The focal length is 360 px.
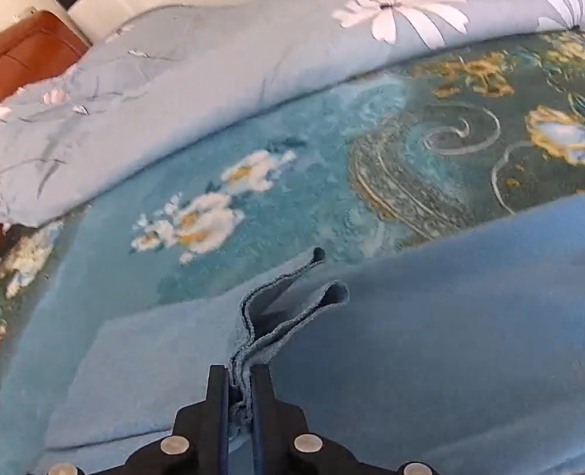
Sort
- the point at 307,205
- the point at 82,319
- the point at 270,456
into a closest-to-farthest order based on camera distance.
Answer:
the point at 270,456
the point at 307,205
the point at 82,319

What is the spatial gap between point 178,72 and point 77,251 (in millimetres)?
436

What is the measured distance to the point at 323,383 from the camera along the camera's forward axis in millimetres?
179

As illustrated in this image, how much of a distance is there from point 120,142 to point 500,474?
675 millimetres

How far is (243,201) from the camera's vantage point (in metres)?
0.363

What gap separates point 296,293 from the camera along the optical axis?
175 mm

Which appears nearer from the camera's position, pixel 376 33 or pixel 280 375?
pixel 280 375

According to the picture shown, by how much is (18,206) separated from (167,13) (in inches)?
38.90

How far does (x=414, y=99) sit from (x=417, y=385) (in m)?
0.297

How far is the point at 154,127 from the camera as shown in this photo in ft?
1.772

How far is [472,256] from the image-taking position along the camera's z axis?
0.186m

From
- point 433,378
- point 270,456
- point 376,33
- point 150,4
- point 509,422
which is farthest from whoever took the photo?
point 150,4

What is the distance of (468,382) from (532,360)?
0.035 m

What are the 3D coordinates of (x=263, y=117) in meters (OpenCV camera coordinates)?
(-0.035, -0.166, 0.475)

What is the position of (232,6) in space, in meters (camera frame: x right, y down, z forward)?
(-0.192, -0.928, 1.199)

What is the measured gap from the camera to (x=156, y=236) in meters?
0.406

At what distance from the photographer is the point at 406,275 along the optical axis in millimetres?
203

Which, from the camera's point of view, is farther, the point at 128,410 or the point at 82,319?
the point at 82,319

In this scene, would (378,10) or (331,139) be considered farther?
(378,10)

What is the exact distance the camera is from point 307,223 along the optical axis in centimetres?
29.6

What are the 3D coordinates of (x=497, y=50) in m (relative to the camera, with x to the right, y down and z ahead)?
(0.265, -0.239, 0.351)

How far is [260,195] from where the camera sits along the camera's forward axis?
0.354 meters

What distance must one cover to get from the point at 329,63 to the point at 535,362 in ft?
1.337
